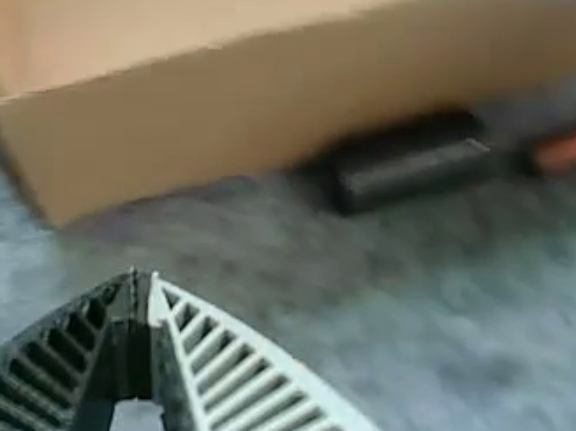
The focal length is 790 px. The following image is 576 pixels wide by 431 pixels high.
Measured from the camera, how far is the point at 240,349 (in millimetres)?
110

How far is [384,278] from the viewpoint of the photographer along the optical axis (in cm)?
18.8

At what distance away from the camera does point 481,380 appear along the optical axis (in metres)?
0.180

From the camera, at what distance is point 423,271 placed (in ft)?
0.620

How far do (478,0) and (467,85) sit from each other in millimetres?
35

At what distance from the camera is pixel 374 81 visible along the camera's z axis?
0.554 feet

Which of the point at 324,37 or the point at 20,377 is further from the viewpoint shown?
the point at 324,37

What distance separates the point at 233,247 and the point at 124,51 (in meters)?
0.064

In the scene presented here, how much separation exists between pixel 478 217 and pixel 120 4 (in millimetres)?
110

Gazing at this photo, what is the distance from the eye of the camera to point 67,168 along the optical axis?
0.161 m

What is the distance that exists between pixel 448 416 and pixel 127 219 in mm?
84

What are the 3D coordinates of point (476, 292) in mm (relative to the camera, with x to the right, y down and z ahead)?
(42, 17, 188)

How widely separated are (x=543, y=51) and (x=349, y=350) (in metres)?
0.080

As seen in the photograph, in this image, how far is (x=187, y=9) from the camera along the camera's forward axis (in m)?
0.215

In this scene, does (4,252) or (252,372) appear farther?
(4,252)

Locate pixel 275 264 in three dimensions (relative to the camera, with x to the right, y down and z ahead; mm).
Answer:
(-3, 12, 188)

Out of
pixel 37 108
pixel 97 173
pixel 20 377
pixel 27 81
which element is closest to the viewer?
pixel 20 377

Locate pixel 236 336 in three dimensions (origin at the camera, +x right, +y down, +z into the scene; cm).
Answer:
(-0.7, 1.7, 11.3)

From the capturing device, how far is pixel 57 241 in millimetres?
189

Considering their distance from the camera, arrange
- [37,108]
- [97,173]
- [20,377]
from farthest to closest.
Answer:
[97,173] → [37,108] → [20,377]

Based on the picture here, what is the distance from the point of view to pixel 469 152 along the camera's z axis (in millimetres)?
184

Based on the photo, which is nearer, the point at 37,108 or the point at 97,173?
the point at 37,108

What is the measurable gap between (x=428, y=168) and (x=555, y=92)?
0.046m
